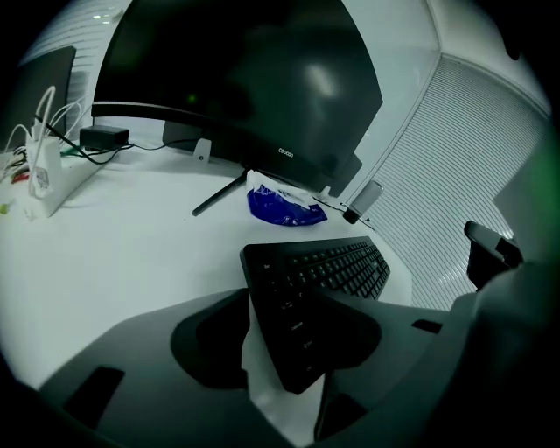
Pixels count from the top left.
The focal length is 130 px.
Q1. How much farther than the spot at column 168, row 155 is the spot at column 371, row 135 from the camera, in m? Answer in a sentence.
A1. From the camera, the spot at column 371, row 135 is more distant than the spot at column 168, row 155 by 0.297 meters.

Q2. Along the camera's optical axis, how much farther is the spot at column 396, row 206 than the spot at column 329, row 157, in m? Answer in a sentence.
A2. The front-to-back separation from the spot at column 329, row 157 back to the spot at column 396, row 206 is 0.284 meters.

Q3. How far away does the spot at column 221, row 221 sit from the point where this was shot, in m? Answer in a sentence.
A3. The camera is separated from the spot at column 221, row 221 by 0.187 meters.

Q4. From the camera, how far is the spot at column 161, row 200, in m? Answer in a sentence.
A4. The spot at column 161, row 200 is at a depth of 0.152 meters.

